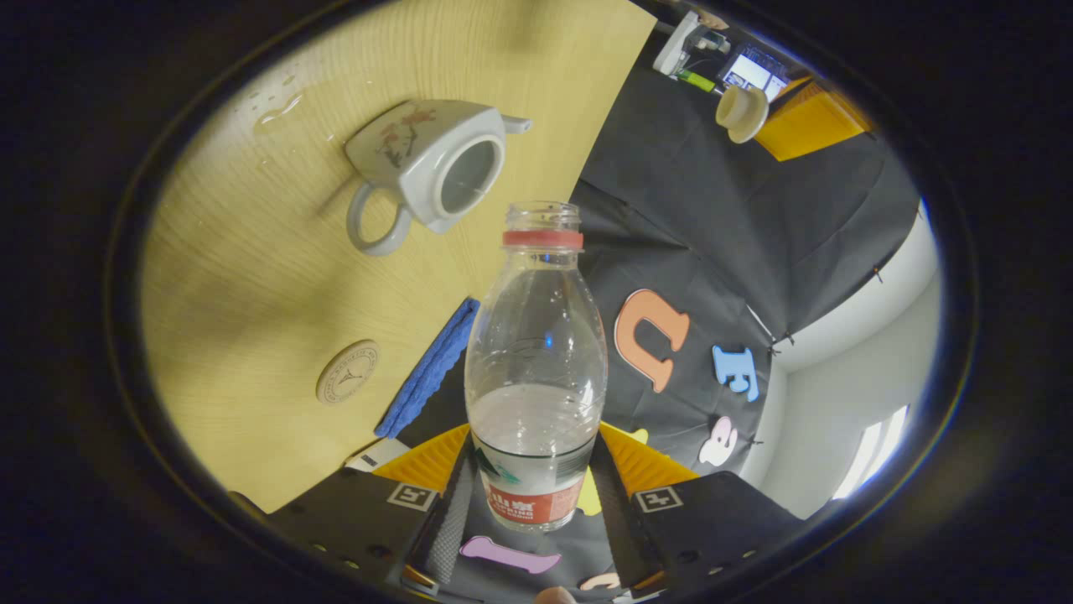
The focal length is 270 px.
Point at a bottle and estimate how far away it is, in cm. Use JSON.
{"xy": [538, 345], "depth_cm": 9.0}
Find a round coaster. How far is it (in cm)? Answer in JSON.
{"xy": [352, 355], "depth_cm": 26.4}
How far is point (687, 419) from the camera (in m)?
0.79
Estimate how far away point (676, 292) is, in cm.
95.3
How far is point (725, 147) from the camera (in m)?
0.60
